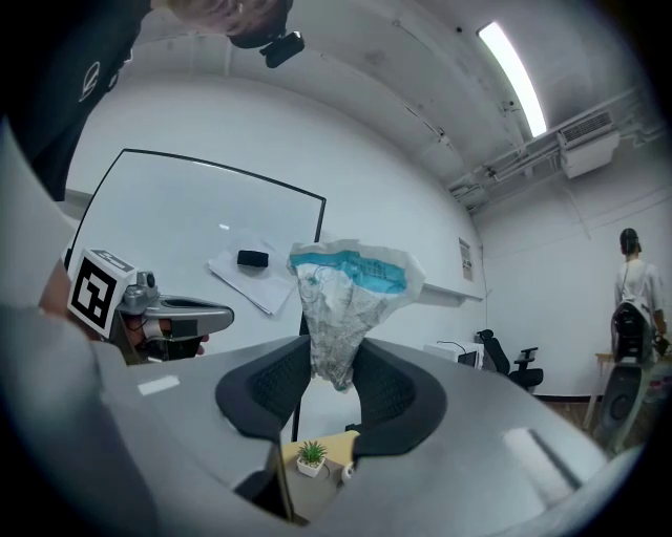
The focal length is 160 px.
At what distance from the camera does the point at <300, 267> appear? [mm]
101

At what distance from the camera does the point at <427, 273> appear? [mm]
1299

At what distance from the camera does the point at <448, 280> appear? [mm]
1452

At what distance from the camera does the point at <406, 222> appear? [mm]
1308

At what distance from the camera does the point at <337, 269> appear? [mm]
97

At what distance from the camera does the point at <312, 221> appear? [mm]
702

